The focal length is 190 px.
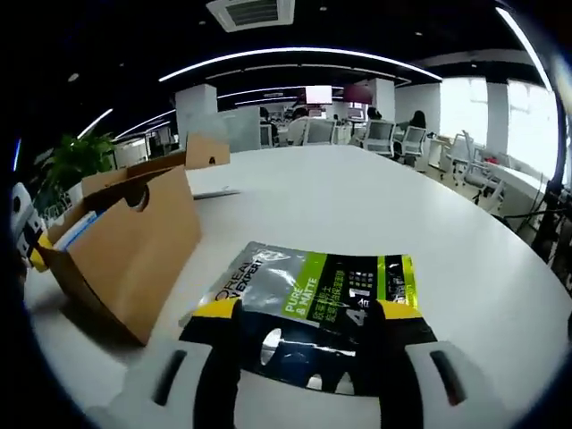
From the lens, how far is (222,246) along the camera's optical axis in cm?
19.6

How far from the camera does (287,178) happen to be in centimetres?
39.9

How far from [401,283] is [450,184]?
346.9 centimetres

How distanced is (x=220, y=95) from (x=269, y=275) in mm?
5904

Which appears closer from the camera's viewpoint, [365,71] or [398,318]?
[398,318]

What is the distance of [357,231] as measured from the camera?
8.25 inches

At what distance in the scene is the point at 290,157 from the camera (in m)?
0.59

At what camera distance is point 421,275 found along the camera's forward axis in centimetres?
14.0

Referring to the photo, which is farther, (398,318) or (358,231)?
(358,231)

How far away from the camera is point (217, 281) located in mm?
148

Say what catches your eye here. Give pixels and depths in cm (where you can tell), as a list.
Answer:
- white table (357, 206): 26.4 cm
- box (135, 242)

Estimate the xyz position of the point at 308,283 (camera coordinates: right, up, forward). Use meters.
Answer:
(0.008, -0.051, 0.141)

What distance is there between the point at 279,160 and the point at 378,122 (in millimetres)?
2364

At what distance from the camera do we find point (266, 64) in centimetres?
354.0

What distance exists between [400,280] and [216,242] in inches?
7.65

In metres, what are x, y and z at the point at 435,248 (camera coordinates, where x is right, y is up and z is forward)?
(0.152, -0.034, 0.168)

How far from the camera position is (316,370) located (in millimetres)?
82

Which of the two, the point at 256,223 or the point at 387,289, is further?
the point at 256,223
